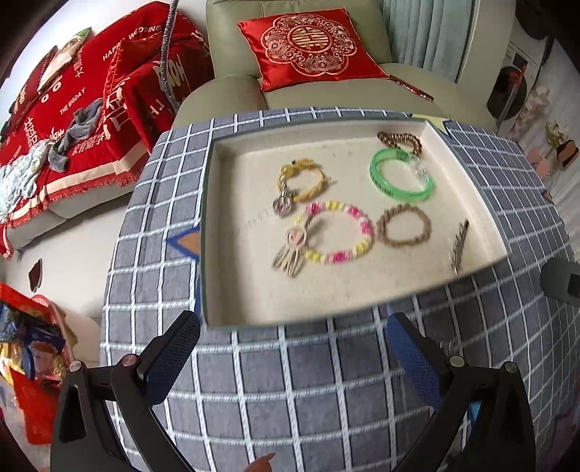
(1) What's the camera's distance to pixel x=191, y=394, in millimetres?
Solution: Somewhere near 148 millimetres.
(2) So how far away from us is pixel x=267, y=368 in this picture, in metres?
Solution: Somewhere near 0.157 metres.
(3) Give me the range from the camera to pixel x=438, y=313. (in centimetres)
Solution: It's about 16.3 centimetres away.
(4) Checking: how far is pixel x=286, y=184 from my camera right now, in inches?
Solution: 8.5 inches or so.
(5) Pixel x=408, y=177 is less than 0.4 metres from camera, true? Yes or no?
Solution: Yes.
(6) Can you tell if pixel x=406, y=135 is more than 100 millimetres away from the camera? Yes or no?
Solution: Yes.
